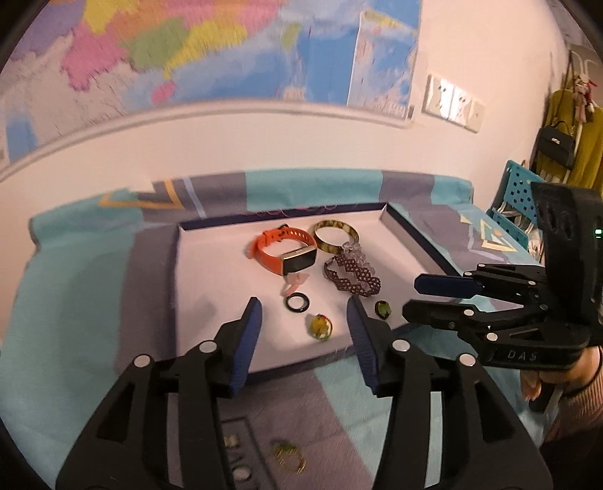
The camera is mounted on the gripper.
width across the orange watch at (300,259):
2.7 inches.
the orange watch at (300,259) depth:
9.4 inches.
